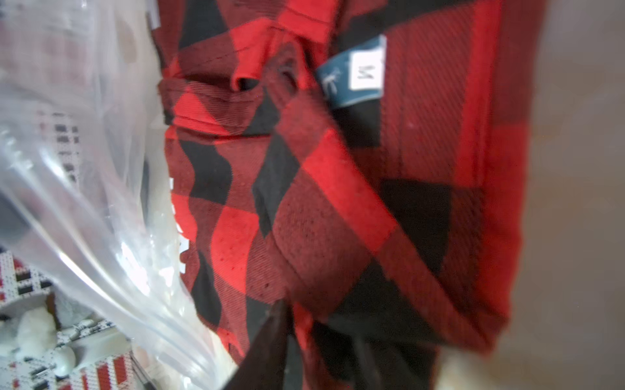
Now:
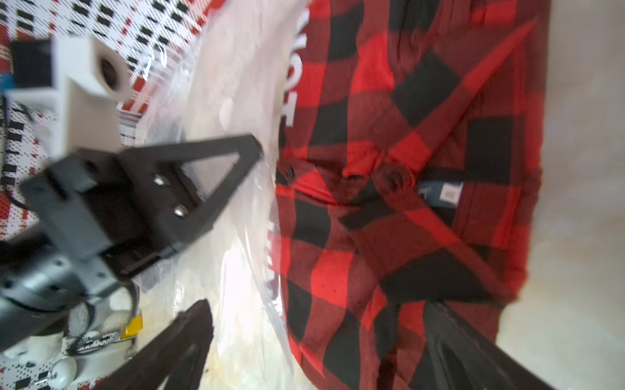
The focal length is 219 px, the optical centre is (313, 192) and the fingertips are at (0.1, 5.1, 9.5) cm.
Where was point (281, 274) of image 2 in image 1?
[191, 243]
